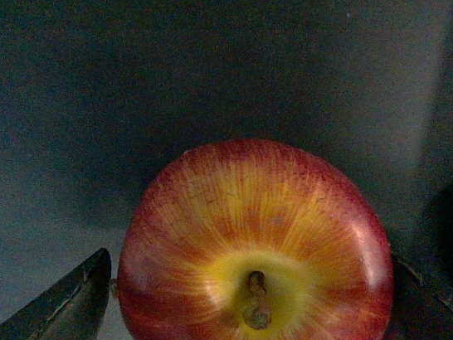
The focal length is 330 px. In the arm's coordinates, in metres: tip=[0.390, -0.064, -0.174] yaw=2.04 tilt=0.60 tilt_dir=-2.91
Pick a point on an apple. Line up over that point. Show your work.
Apple: at (256, 268)
Spot straight below the gripper: (245, 262)
Error right in the image ~ -0.002 m
Error up in the image ~ 0.002 m
Image right, in the arm's axes = (cos(yaw), sin(yaw)) = (cos(2.04), sin(2.04)) = (-0.452, 0.892)
Image up, in the arm's axes = (-sin(yaw), cos(yaw)) = (-0.892, -0.452)
Move = error right * image right + error up * image up = -0.002 * (-0.452, 0.892) + 0.002 * (-0.892, -0.452) = (-0.001, -0.003) m
Goal = tip + move = (0.390, -0.064) + (-0.001, -0.003) = (0.389, -0.067) m
Length of the move = sqrt((-0.001)**2 + (-0.003)**2) = 0.003 m
Lined up to begin with (within 0.02 m)? 0.003 < 0.02, so yes
